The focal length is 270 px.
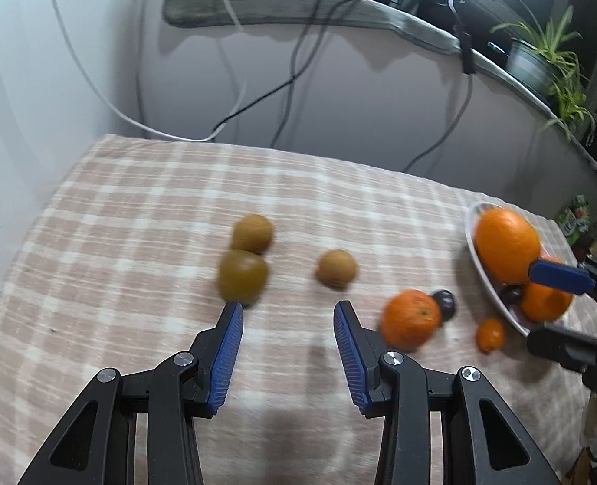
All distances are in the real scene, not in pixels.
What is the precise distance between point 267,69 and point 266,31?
0.198 feet

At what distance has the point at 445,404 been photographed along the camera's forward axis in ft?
0.21

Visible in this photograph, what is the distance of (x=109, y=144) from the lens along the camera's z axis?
0.23 m

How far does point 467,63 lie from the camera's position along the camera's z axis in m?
0.27

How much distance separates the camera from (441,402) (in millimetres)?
64

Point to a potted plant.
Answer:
(541,59)

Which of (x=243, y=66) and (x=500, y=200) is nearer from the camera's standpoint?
(x=243, y=66)

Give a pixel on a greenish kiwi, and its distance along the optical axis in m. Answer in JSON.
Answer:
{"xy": [243, 276], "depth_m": 0.146}

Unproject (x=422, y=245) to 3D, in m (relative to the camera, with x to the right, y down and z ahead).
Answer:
(0.115, 0.003, 0.228)

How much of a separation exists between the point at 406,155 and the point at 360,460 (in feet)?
1.57

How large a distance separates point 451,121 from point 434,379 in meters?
0.48

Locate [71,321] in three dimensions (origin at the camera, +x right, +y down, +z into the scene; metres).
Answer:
(-0.143, 0.051, 0.117)

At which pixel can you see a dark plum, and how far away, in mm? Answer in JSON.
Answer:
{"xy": [444, 303], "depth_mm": 169}

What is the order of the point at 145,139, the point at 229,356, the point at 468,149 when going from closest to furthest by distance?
the point at 229,356 < the point at 145,139 < the point at 468,149

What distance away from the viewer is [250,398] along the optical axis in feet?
0.40

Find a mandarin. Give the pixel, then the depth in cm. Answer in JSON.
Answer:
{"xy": [411, 320], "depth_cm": 14.3}

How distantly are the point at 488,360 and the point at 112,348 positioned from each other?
0.27m

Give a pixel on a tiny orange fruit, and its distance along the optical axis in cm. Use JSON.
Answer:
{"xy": [490, 335], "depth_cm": 16.1}

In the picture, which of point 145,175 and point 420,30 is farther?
point 420,30

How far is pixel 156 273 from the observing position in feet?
0.51

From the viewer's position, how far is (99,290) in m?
0.14

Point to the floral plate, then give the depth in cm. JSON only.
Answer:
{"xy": [484, 278], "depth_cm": 17.3}

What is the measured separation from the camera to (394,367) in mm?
73
